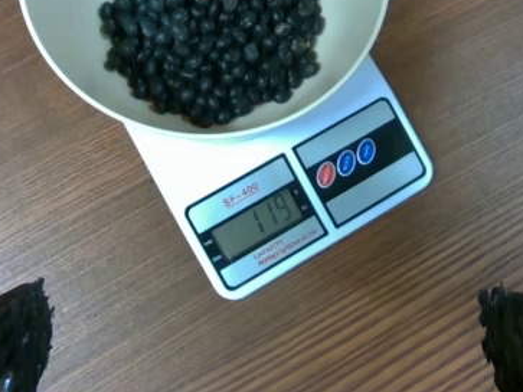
Question: Moving forward 100 mm along where it's aimed, does the hand stay short of the beans @ x=215, y=19? True or false?
Answer: true

Question: sideways + vertical offset from gripper axis to the beans @ x=215, y=19
A rough figure will do.
Answer: left by 34 mm, up by 22 mm

